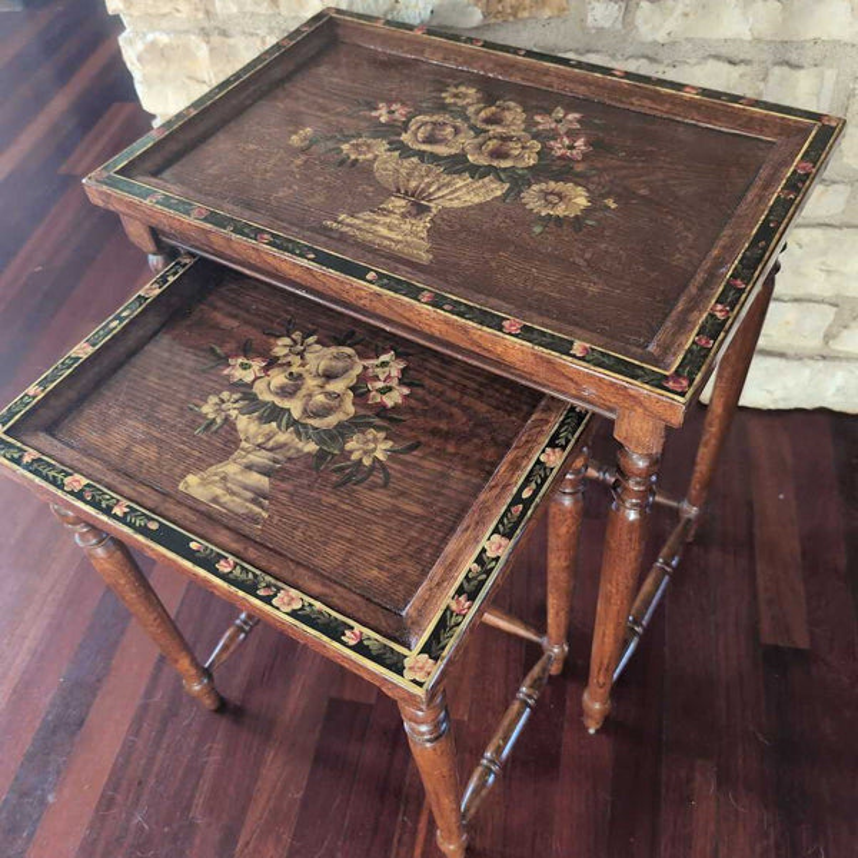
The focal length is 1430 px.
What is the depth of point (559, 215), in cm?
122.5
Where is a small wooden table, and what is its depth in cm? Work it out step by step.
Pixel: (505, 233)
Edge pixels: (196, 102), (757, 336)
Size in the image = sqrt((757 - 196)**2 + (336 - 102)**2) = 608 px
Actual size ~ 53.0 cm
Depth = focal length * actual size / size in the image = 1430 * 53.0 / 608 = 124.7 cm
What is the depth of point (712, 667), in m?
1.528
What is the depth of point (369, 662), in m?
1.065
